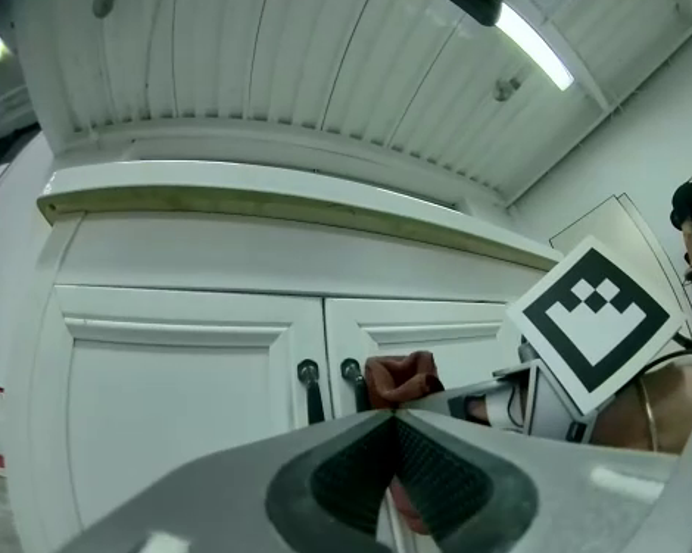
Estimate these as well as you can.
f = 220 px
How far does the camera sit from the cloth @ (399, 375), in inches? 6.5
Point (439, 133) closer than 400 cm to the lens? Yes.
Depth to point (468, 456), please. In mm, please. 51
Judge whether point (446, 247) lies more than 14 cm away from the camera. Yes.
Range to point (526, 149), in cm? 203.7
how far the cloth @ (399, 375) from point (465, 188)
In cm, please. 294.4
